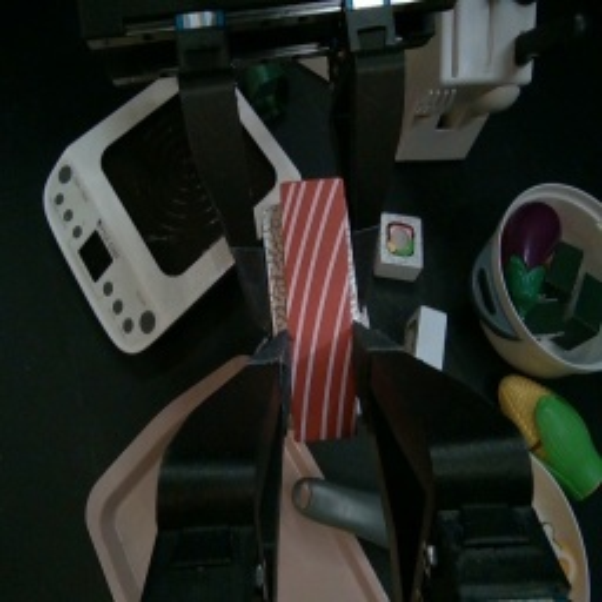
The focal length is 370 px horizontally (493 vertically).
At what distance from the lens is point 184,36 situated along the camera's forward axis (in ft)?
0.389

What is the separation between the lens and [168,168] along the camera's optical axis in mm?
321

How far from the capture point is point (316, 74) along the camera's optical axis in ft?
1.342

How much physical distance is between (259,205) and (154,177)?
9.4 centimetres

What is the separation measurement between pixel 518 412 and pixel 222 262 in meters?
0.260

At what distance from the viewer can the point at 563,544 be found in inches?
11.21

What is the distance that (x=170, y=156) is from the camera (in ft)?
1.064

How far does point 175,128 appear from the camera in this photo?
33.1cm

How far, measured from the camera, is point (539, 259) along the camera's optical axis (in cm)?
31.0

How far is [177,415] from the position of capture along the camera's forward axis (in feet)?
0.953

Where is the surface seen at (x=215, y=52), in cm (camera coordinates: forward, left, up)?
(12.1, 2.9, 6.1)

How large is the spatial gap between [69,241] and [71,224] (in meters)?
0.011

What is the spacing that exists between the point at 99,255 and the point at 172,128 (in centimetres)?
10.5

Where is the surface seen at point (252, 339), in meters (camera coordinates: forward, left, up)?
(0.329, 0.045, -0.027)
